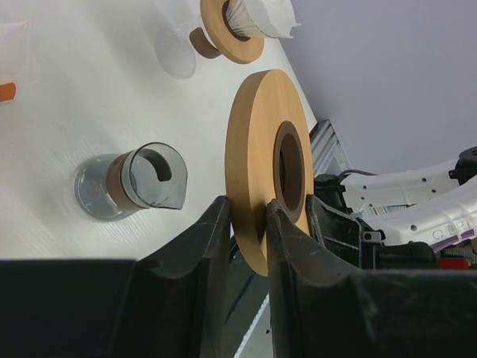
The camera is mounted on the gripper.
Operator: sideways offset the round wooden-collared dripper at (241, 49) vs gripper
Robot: 8 millimeters left
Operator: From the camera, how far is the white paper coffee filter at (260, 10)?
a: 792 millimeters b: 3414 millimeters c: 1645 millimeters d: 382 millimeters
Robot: d
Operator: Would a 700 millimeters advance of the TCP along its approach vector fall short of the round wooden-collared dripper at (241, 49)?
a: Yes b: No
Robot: b
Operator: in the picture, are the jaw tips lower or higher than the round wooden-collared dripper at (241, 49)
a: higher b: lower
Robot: b
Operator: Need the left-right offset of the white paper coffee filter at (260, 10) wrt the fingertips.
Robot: 16 millimeters right
